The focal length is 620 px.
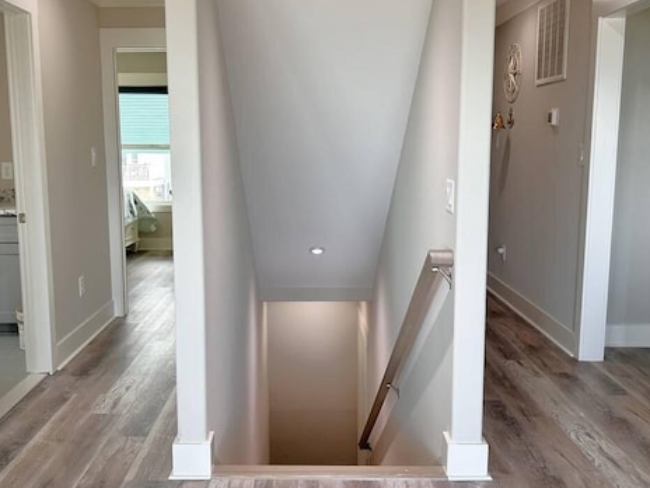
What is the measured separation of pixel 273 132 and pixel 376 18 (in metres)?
0.86

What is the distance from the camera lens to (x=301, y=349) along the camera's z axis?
6.15 meters

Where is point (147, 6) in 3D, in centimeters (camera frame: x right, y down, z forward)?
(-127, -170, 433)

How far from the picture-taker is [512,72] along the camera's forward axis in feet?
16.1

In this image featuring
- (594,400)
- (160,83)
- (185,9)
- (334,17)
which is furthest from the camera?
(160,83)

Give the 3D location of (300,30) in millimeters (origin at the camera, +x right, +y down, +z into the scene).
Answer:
(-113, -976, 2797)

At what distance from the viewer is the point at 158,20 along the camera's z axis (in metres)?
4.38

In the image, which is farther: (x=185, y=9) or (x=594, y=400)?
(x=594, y=400)

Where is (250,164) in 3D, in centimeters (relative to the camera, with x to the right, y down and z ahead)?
(-43, -46, 352)

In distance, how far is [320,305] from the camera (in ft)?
20.2

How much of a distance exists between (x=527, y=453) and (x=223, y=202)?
1.73 meters

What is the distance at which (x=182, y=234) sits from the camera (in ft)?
7.52

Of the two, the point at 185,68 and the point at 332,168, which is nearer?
the point at 185,68

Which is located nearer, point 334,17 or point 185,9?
point 185,9

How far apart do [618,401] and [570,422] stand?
1.36 ft

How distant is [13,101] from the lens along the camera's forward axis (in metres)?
3.26

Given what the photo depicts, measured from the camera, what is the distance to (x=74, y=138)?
12.7 ft

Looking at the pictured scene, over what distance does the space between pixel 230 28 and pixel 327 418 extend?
4.27 metres

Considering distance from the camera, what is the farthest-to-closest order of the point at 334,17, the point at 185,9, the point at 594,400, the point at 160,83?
the point at 160,83, the point at 594,400, the point at 334,17, the point at 185,9

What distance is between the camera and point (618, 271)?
13.3 ft

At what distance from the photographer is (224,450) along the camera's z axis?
9.79 feet

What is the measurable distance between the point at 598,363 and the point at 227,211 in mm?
2400

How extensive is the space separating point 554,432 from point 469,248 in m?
1.15
